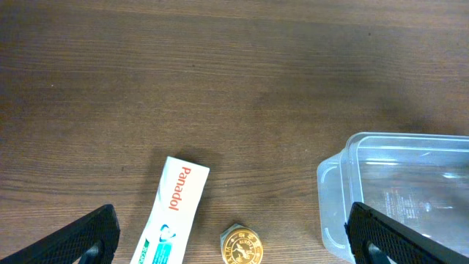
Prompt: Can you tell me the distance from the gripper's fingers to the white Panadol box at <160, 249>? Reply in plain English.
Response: From the fingertips, the distance to the white Panadol box at <160, 249> comes to 181 mm.

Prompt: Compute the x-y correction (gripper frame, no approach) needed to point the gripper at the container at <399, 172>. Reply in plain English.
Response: The in-plane displacement from the gripper axis to the container at <399, 172> amounts to 225 mm to the right and 119 mm down.

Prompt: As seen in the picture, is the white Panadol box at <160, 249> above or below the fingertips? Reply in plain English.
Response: In the picture, the white Panadol box at <160, 249> is below the fingertips.

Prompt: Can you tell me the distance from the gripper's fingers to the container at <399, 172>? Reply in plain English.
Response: From the fingertips, the distance to the container at <399, 172> comes to 321 mm.

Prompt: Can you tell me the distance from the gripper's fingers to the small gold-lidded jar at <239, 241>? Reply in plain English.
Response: From the fingertips, the distance to the small gold-lidded jar at <239, 241> comes to 153 mm.

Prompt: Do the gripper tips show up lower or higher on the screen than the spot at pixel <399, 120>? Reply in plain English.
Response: In the picture, the gripper tips appear lower than the spot at pixel <399, 120>.

